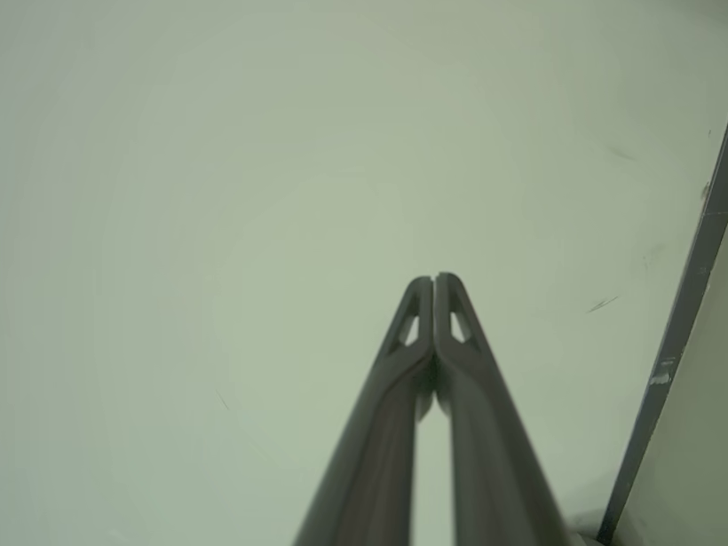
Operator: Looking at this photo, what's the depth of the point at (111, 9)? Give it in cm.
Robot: Somewhere near 42.7 centimetres.
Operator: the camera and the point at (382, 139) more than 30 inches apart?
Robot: No
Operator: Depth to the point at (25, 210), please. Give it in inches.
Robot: I'd say 20.1 inches.
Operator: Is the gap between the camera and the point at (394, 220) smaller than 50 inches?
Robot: Yes
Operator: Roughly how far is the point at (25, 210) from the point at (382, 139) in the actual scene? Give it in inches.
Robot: approx 15.7 inches
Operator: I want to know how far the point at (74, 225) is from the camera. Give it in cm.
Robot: It's 52.4 centimetres away.
